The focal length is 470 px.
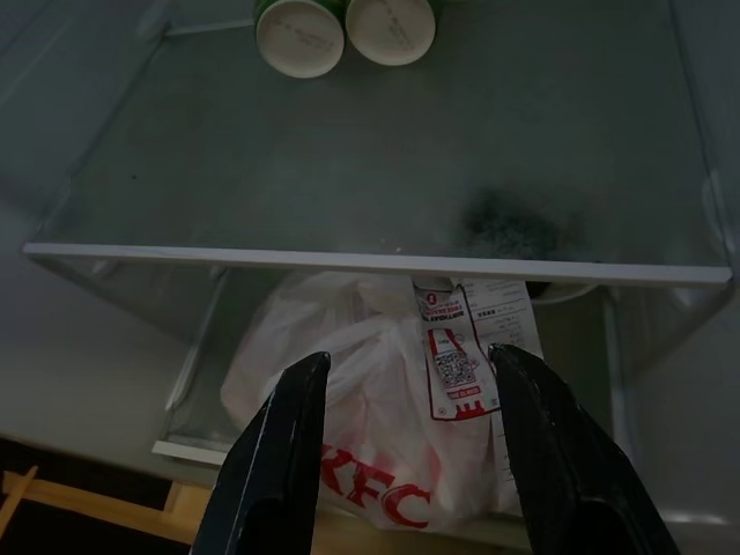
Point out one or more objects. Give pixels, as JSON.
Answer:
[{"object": "glass shelf", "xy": [380, 264]}]

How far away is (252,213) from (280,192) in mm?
24

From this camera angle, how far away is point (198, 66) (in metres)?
0.412

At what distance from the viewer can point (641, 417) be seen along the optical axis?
0.372m

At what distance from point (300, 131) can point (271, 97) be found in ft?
0.166

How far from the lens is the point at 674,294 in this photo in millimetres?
305

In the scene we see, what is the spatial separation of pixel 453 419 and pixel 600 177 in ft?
0.604

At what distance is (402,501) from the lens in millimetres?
333

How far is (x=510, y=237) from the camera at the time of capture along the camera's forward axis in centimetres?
26.3

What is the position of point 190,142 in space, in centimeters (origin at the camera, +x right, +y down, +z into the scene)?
(-14.1, -10.3, 36.8)

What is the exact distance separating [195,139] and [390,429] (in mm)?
269

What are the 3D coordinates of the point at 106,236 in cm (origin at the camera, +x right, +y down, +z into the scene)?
(-19.4, -2.7, 34.5)

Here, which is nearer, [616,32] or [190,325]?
[616,32]

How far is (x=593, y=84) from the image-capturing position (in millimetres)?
299

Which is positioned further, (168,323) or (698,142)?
(168,323)

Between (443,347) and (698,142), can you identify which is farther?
(443,347)

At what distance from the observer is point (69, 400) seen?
40.0cm

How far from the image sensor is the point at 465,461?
32.8cm
